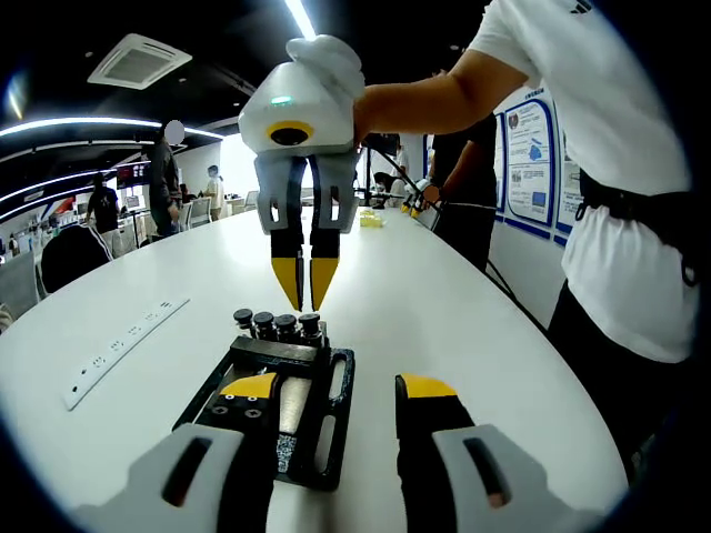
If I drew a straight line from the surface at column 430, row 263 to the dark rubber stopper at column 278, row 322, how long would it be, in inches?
17.3
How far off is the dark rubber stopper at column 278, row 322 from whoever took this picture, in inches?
7.7
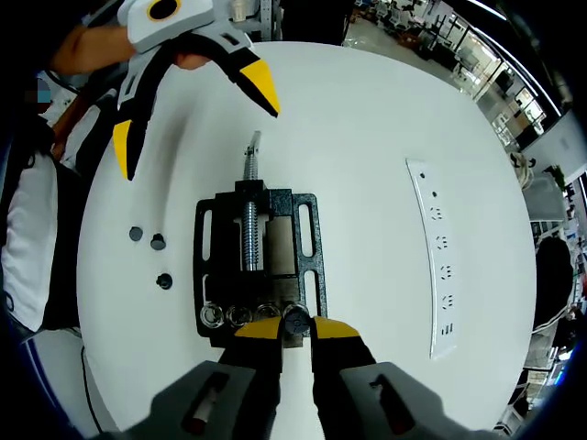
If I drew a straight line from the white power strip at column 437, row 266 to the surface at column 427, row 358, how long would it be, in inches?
5.2
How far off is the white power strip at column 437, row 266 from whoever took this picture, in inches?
8.1
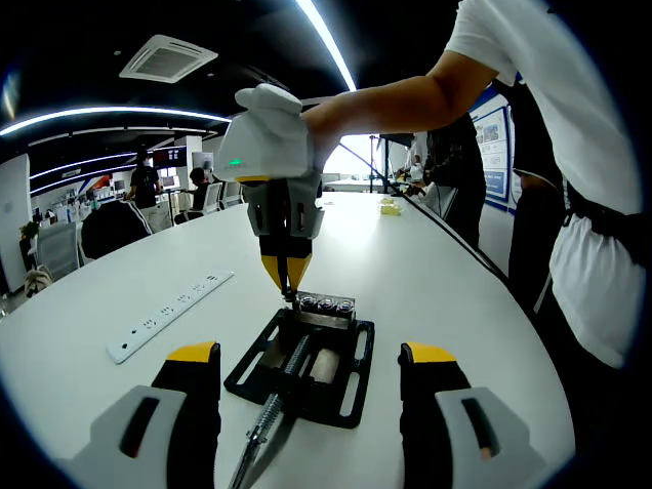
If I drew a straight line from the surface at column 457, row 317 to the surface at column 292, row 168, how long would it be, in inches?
12.1
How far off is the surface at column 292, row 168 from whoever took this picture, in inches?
6.3
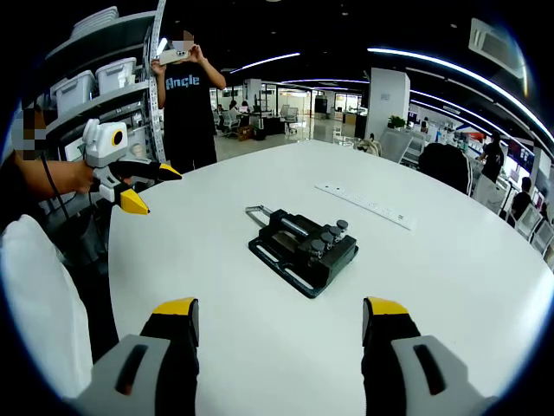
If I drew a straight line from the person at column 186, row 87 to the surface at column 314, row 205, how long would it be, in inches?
41.8
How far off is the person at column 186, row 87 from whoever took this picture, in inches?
31.7
